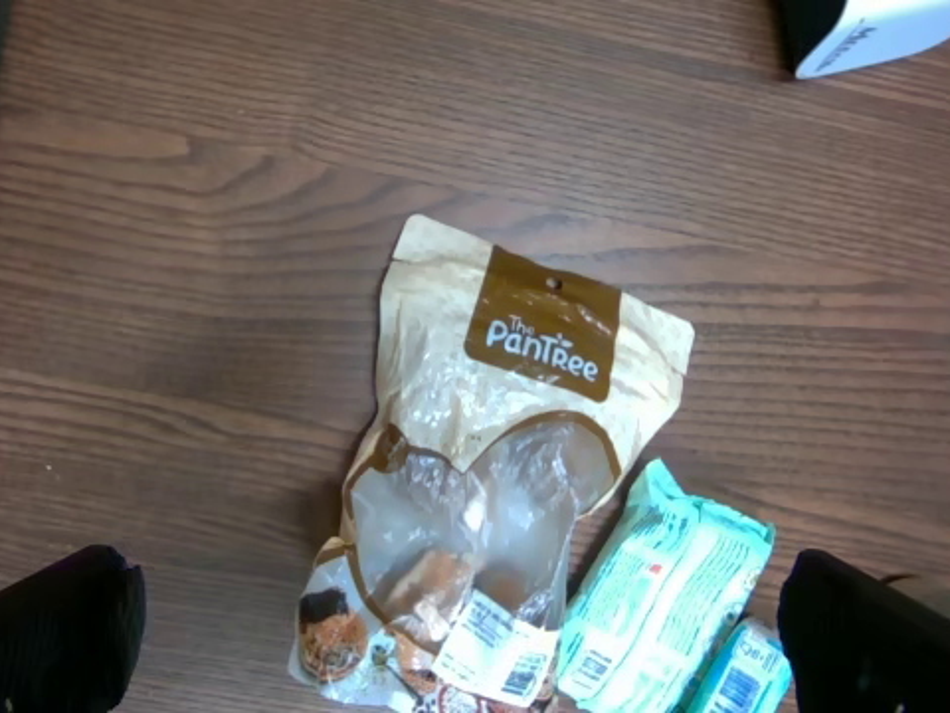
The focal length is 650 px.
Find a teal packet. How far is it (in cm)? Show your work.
Location: (669, 581)
Edge pixels: (591, 568), (717, 635)
Span in the image = sqrt((717 - 591)**2 + (635 - 568)**2) = 143 px
Real span ~ 6.8 cm
Distance from the camera = focal length * real span / span in the image = 650 * 6.8 / 143 = 30.9 cm
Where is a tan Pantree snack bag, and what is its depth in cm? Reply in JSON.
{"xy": [533, 363], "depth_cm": 28.5}
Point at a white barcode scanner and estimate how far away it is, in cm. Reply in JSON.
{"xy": [846, 32], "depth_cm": 28.7}
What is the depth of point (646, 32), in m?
0.32
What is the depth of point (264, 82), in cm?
30.7
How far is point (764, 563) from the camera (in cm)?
30.3
